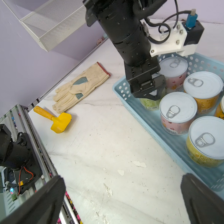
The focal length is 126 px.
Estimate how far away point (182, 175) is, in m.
0.260
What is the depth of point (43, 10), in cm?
49.6
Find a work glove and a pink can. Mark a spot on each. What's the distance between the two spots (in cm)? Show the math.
Work glove: at (78, 87), depth ≈ 49.6 cm
Pink can: at (174, 66), depth ≈ 33.5 cm
Offset across the image ≈ 31.3 cm
Depth offset = 49.6 − 33.5 = 16.1 cm
Total distance = √(offset across the image² + depth offset²) = √(31.3² + 16.1²) = 35.2 cm
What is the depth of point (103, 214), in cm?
26.8
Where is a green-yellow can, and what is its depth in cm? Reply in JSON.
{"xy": [150, 105], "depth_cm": 33.5}
